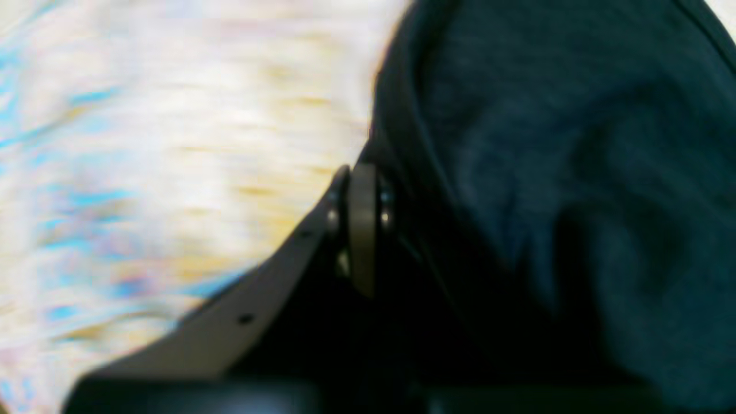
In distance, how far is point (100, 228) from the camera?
138mm

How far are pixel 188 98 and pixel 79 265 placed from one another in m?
0.092

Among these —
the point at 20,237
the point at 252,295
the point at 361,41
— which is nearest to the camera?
the point at 252,295

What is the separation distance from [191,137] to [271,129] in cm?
3.6

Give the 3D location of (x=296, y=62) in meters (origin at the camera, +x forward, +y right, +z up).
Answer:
(0.118, -0.026, 0.054)

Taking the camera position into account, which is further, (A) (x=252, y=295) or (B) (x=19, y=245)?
(B) (x=19, y=245)

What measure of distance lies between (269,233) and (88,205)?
0.291 feet

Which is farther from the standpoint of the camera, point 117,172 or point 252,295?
point 117,172

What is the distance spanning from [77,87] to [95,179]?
42 millimetres

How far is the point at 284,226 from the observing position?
0.403 feet

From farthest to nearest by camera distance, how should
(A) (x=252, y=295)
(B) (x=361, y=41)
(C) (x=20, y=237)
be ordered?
(C) (x=20, y=237)
(B) (x=361, y=41)
(A) (x=252, y=295)

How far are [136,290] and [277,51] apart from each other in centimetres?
11.7

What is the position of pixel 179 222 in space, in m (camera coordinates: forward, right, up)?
(0.131, -0.079, -0.006)

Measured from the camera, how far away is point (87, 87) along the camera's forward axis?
0.137 meters

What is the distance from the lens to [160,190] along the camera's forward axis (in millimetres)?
132

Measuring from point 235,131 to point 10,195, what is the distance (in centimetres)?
12.2

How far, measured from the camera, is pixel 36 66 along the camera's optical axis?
0.466ft

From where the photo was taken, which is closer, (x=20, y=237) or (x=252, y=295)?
(x=252, y=295)

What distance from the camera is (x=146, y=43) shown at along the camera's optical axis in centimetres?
13.0

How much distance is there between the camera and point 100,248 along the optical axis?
0.454 feet

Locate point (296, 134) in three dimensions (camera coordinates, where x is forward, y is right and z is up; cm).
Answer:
(11.9, -2.7, 2.8)

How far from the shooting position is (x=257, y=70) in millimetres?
121

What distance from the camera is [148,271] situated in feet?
0.442
